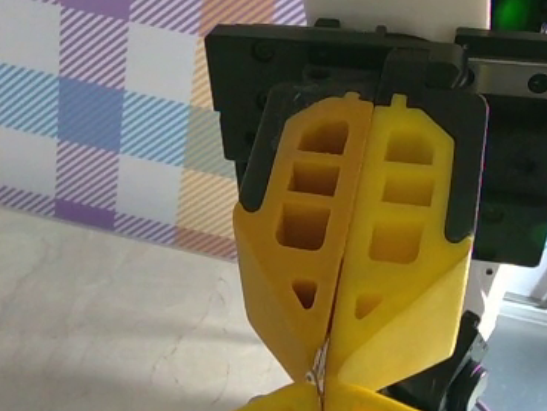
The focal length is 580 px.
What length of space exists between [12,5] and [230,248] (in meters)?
0.419

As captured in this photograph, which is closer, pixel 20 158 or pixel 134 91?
pixel 134 91

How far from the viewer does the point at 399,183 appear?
123 millimetres

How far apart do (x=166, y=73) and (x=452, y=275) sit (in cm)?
68.3

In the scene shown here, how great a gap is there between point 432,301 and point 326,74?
0.069 m

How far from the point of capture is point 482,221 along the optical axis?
169 millimetres

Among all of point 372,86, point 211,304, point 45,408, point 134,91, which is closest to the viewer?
point 372,86

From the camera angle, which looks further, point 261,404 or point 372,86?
point 372,86

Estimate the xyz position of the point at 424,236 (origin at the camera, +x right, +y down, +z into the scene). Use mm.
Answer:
(30, 6, 114)

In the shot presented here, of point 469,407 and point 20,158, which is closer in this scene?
point 469,407

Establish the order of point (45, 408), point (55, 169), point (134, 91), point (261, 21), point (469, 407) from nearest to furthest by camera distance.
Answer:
point (469, 407) < point (45, 408) < point (261, 21) < point (134, 91) < point (55, 169)

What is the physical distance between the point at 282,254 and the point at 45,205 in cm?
80.8

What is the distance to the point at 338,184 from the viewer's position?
0.123 metres

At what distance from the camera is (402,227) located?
0.117 m

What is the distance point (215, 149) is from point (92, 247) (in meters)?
0.197

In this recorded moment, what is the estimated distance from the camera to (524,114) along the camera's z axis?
0.155 m

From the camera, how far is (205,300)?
2.175 ft

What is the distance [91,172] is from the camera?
82.3 cm

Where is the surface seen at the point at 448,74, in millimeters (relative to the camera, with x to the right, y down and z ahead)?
(42, -32, 138)

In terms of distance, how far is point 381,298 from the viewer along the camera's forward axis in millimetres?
110

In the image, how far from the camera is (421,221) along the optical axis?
0.116 m

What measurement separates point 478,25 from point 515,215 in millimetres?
55

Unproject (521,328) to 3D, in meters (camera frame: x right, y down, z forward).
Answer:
(0.311, 0.155, 0.710)
